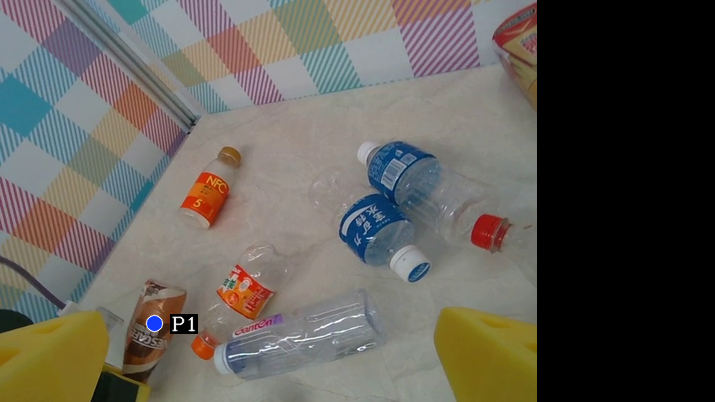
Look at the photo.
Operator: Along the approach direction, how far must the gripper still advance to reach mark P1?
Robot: 22.7 centimeters
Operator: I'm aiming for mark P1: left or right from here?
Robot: left
